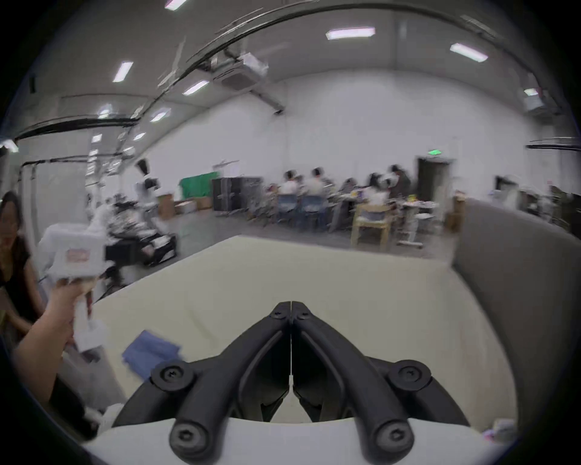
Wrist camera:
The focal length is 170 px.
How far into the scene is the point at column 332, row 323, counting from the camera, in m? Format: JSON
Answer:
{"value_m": 0.60}
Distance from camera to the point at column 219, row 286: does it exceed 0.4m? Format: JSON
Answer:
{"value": true}
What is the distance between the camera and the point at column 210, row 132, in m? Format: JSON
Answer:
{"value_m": 7.20}
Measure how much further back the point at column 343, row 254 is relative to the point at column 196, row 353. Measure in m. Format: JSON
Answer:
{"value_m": 0.81}
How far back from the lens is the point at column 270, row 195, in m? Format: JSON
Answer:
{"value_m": 4.13}
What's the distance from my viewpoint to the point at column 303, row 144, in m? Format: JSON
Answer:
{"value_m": 5.73}
